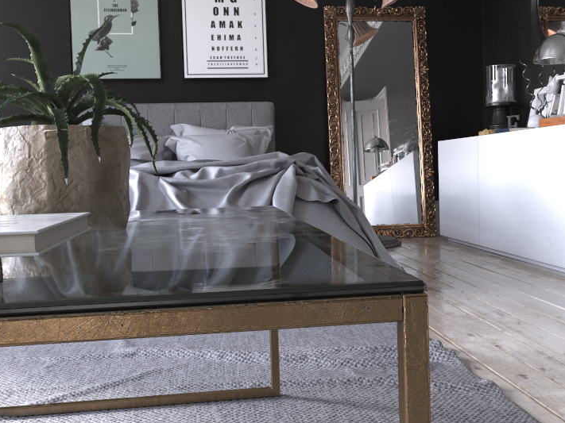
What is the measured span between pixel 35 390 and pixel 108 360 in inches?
14.1

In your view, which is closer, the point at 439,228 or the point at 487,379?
the point at 487,379

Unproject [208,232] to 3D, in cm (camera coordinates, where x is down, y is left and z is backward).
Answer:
(4, 13, -120)

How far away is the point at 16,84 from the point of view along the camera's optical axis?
249 inches

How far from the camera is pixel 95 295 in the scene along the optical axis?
0.62 m

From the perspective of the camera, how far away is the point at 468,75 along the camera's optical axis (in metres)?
6.75

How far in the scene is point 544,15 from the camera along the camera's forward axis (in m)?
5.42

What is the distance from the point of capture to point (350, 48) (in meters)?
5.95

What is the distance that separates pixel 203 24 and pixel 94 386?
15.6 ft

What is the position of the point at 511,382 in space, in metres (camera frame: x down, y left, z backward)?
(0.52, -0.70, -2.14)

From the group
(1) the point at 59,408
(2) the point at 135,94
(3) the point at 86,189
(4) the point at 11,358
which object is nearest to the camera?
(3) the point at 86,189

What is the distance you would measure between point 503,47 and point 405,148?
49.9 inches

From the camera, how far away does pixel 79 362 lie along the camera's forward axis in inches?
101

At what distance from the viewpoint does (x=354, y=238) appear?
3804 millimetres

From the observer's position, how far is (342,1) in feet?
21.6

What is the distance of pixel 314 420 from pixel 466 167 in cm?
404

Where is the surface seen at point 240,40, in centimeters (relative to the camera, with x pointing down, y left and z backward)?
(-158, 39, -646)

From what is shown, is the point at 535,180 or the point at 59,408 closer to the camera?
the point at 59,408

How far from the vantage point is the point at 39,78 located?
4.25 ft

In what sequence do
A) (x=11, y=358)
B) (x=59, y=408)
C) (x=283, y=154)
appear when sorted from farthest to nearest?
(x=283, y=154) → (x=11, y=358) → (x=59, y=408)

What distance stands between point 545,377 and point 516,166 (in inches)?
107

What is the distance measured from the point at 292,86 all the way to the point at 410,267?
2582 millimetres

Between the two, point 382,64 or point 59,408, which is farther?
point 382,64
